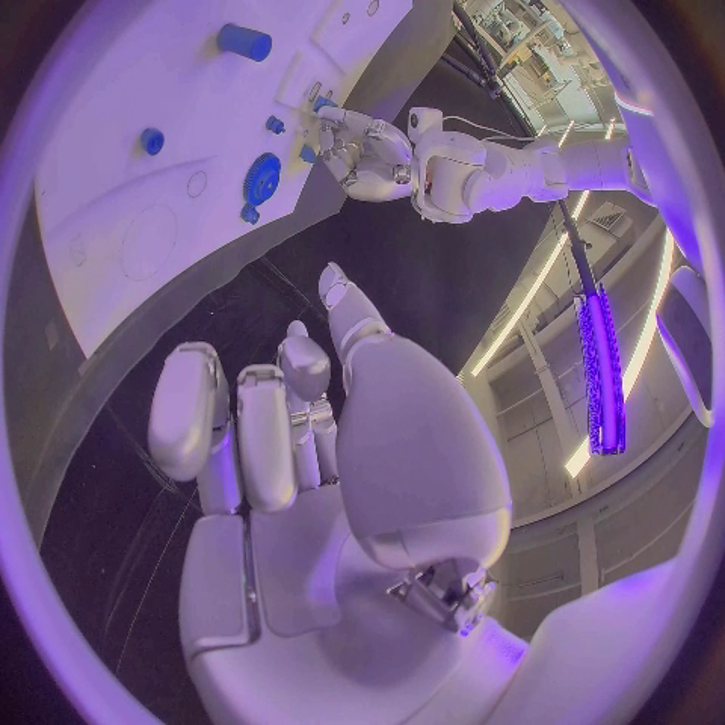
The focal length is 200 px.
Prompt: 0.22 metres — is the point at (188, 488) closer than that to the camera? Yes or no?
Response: no

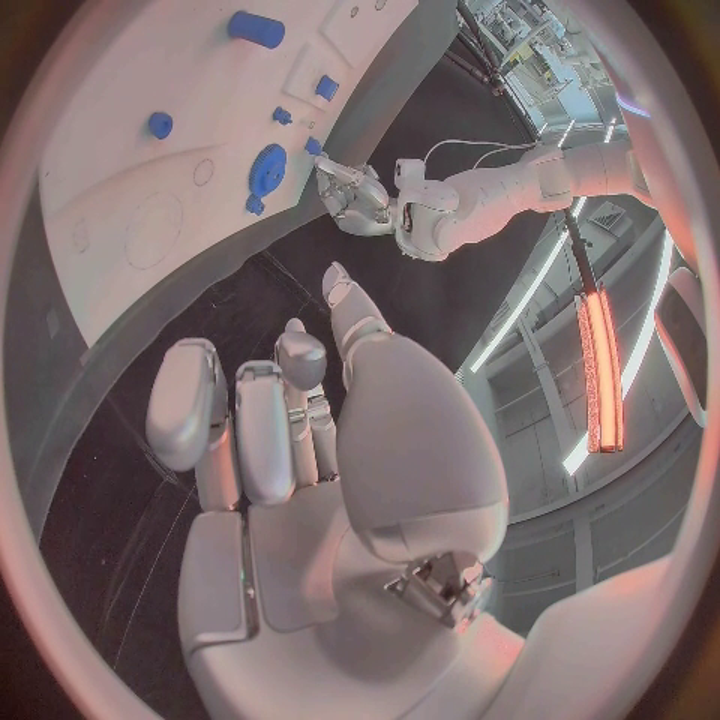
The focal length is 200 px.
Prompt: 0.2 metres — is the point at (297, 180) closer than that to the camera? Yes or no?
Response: no

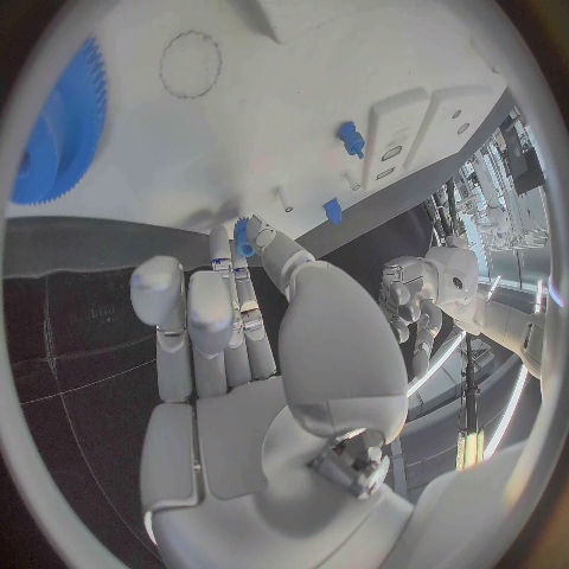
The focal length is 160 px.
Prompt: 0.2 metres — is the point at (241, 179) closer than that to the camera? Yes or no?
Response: yes

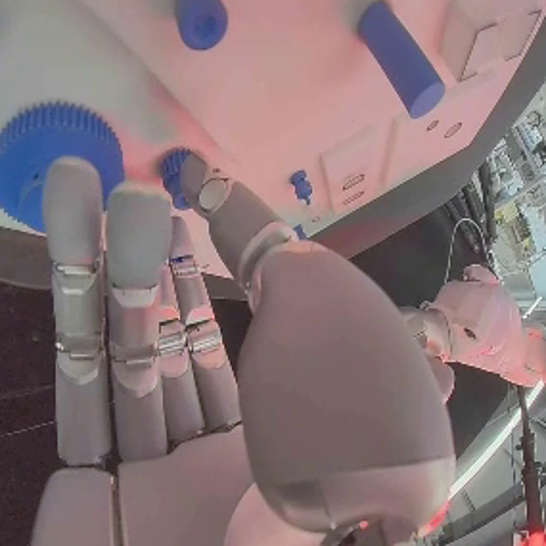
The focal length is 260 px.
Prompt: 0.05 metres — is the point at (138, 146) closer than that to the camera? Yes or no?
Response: no

